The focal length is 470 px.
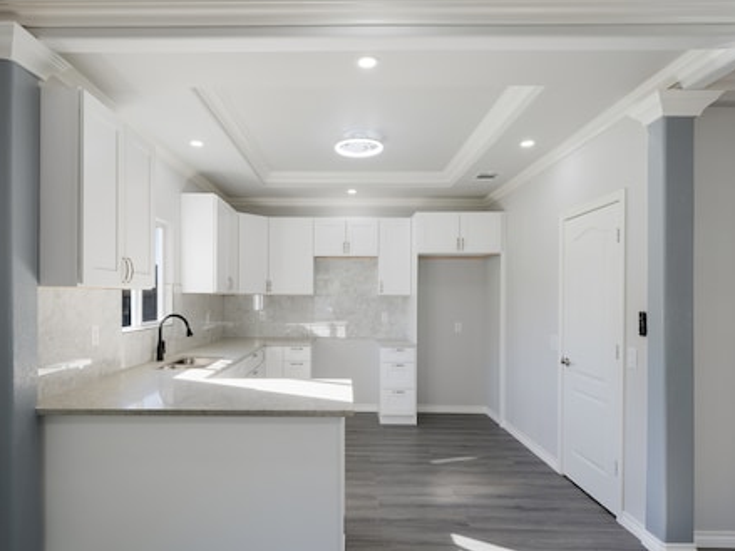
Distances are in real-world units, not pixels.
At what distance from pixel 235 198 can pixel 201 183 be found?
885 mm

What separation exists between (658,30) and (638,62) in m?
0.45

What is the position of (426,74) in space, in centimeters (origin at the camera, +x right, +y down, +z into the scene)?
(30, -103, 249)

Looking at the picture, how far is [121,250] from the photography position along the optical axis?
243cm

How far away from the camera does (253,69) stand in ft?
7.96

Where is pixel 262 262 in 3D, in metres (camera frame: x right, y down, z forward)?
(-1.21, -0.15, 5.37)

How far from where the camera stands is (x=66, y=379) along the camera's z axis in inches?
98.4

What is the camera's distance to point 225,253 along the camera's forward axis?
4.56m

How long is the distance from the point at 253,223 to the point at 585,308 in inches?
138

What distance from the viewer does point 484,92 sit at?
2954mm

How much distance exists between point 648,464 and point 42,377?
329 cm

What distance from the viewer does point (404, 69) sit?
2.43 m

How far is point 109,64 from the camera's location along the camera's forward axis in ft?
7.74

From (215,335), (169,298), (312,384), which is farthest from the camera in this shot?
(215,335)

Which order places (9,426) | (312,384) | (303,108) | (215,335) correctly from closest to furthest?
(9,426)
(312,384)
(303,108)
(215,335)

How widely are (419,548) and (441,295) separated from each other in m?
3.46

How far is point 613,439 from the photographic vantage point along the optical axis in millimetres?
3060

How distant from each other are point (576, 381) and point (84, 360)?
3351mm

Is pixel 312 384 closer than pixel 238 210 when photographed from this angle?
Yes

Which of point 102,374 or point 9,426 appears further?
point 102,374

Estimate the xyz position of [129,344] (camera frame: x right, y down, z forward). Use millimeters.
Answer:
(-1705, 494, 3319)

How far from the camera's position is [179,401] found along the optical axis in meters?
2.23

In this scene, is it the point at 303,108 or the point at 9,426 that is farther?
the point at 303,108
